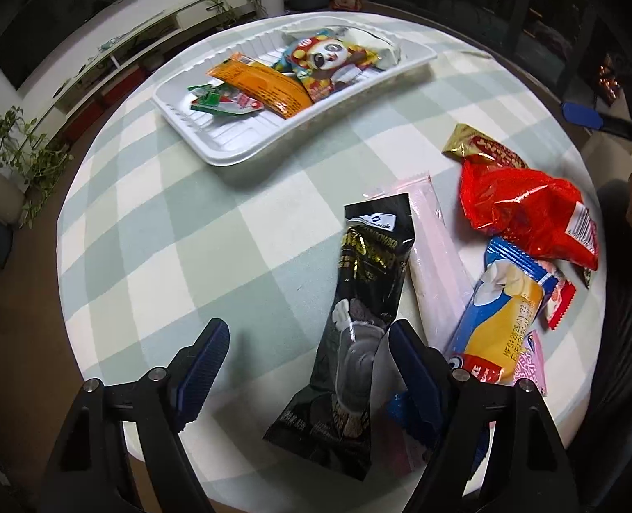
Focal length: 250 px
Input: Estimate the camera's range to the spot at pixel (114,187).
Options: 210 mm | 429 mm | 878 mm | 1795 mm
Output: 210 mm
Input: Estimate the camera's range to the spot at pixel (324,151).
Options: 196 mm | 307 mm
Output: 196 mm
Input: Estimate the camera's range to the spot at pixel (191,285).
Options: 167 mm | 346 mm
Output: 167 mm
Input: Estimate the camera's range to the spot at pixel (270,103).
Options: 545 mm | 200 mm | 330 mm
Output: 200 mm
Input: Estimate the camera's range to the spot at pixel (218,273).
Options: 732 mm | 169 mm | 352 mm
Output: 169 mm
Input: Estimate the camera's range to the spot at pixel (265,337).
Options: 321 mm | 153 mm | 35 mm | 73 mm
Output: 153 mm
